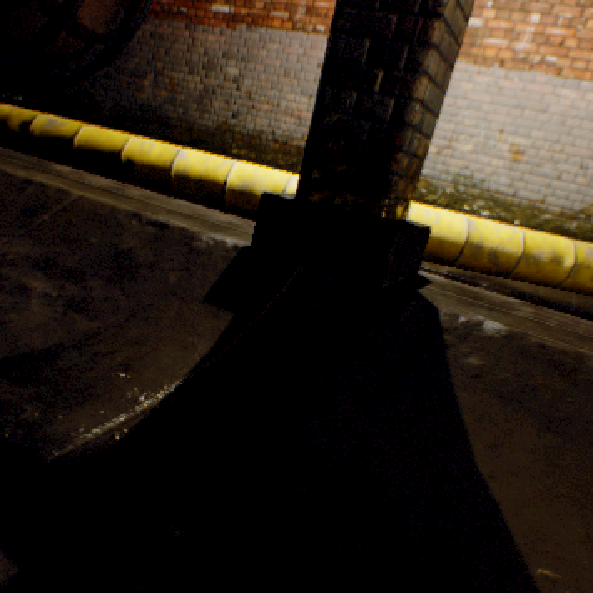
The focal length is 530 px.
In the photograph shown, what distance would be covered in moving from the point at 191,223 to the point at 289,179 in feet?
6.35

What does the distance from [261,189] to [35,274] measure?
250 cm

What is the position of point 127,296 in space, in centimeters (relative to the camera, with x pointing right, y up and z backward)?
(-66, -1, -206)

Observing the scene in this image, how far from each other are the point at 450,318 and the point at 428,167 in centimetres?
544

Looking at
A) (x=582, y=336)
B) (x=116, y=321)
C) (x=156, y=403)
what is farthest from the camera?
(x=582, y=336)

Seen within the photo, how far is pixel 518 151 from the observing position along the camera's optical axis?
6620 mm

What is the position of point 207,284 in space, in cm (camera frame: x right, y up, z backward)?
(-36, 4, -215)

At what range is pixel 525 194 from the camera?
6638 millimetres

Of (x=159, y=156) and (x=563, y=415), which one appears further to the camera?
(x=159, y=156)

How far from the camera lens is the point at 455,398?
5.57 ft

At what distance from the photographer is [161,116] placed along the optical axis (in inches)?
339

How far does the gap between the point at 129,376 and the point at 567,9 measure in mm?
6568

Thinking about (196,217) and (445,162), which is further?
(445,162)

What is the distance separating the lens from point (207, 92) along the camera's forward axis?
8214 mm

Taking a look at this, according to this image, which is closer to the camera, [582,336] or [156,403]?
[156,403]

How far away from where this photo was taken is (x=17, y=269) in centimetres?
218

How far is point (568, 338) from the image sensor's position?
2.06 m

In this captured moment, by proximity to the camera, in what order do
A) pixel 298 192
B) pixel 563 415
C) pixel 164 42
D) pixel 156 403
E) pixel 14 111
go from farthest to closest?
pixel 164 42 > pixel 14 111 > pixel 298 192 > pixel 563 415 > pixel 156 403

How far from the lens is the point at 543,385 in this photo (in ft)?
5.73

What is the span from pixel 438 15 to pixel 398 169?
0.53 meters

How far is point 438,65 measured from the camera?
89.2 inches

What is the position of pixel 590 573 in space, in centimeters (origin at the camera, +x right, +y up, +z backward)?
(66, -63, -118)

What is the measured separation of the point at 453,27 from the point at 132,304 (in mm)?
1653
